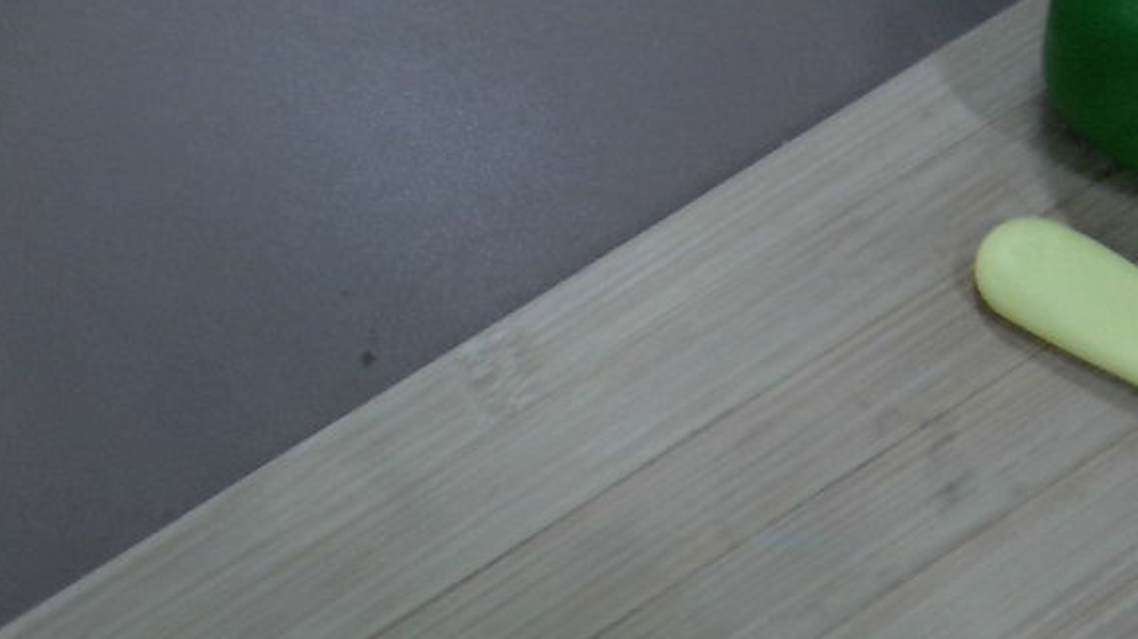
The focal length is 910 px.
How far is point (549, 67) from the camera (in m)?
0.21
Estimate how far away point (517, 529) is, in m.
0.18
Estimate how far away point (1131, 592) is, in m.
0.17
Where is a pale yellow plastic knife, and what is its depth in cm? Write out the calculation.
Location: (1054, 282)
Edges: (1077, 355), (1125, 260)
Size in the image = √((1125 - 1077)² + (355 - 260)²) = 106 px
Real size ≈ 2.1 cm
Distance = focal length · real size / size in the image = 910 · 2.1 / 106 = 18.0 cm
